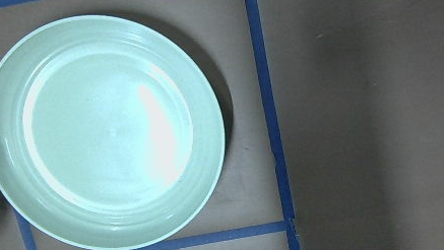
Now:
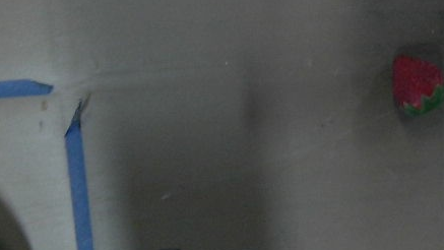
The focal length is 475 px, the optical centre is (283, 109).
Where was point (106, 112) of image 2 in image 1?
out of view
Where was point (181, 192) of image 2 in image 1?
[331, 32]
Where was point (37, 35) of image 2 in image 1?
out of view
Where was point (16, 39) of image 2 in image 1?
out of view
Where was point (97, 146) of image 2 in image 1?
[268, 0]
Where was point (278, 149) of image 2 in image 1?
out of view
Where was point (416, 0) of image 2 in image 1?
out of view
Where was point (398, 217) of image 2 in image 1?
out of view
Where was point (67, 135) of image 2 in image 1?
out of view
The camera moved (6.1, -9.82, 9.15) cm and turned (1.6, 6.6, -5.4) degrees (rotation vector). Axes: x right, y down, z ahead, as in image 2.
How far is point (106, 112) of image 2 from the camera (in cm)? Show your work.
Same point in image 1: out of view, so can't triangulate
Estimated depth ≈ 27.0 cm
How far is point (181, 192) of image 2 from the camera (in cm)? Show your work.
Same point in image 1: (331, 32)
Lens distortion: small
With the camera's turn undone = (331, 32) rotated by (-1.6, -6.6, 5.4) degrees = (282, 48)
Disparity in y = 48 - 192 = -144 px
Pixels from centre = 48 - 109 = -61 px
Depth = (focal length × move down - pixels from centre × move ahead) / disparity = (475 × (-9.82) - (-61) × 9.15) / (-144) = (-4664.5 - (-558.15)) / (-144) = -4106.35 / (-144) = 28.5 cm
